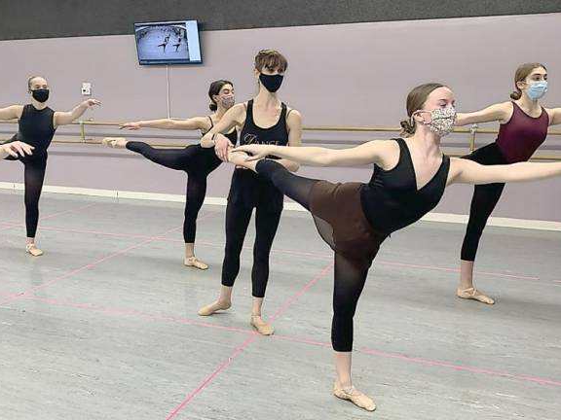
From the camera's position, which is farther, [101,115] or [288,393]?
[101,115]

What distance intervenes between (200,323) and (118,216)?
314cm

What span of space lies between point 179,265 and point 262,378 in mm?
1872

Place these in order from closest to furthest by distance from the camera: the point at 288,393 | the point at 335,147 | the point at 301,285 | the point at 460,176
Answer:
the point at 460,176 → the point at 288,393 → the point at 301,285 → the point at 335,147

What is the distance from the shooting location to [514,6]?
5351mm

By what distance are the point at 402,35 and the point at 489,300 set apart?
10.3 ft

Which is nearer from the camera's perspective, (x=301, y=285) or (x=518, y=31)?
(x=301, y=285)

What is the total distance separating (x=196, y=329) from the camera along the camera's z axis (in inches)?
124

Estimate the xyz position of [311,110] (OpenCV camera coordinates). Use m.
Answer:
(0.33, -1.09, 6.21)

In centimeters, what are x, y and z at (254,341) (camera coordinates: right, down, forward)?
(-14, 70, 300)

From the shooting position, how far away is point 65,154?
740 cm

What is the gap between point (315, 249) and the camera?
484 centimetres

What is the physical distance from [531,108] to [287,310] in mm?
1837

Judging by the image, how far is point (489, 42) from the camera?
17.9ft

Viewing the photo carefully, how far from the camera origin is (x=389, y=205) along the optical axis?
210cm

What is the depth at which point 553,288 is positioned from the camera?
391 cm

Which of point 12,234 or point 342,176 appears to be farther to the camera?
point 342,176

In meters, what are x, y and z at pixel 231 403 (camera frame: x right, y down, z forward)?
(-0.21, 0.82, 2.40)

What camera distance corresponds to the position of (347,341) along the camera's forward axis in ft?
7.75

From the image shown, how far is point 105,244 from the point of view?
4911 millimetres

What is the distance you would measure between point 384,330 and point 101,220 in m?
3.65

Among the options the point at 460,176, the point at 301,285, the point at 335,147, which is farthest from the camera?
the point at 335,147

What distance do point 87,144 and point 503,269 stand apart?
5240 millimetres
